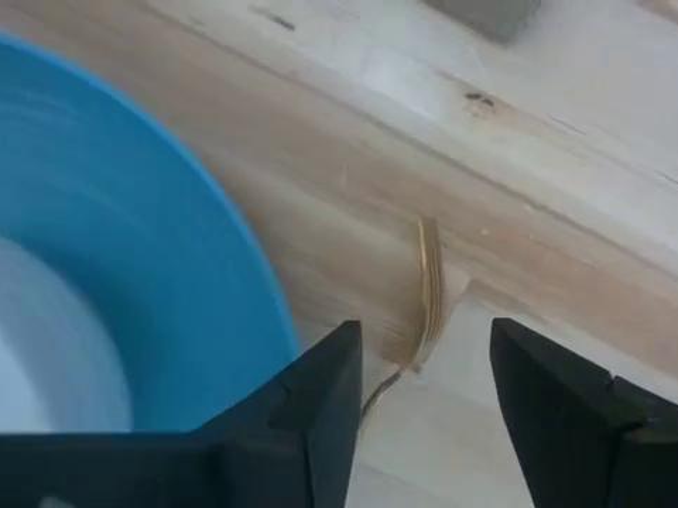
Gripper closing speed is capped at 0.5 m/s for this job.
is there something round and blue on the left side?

Yes, there is

how far is it the spot at [137, 62] to the plate at [115, 240]
No need to be exact. Reply in plain English.

Straight-line distance, the spot at [137, 62] to the plate at [115, 240]: 6cm.

Compute the depth of the spot at [380, 421] in camera coordinates. No need to be exact. Reply in plain English.

Relative to the camera, the spot at [380, 421] sits at a depth of 18cm.

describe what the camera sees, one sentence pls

Two black gripper fingers are over a pale wooden surface with a thin tan strip between them, a round blue object with a white centre at left and part of a grey block at the top.

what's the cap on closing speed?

The closing speed is capped at 0.5 m/s.

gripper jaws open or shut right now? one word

Open

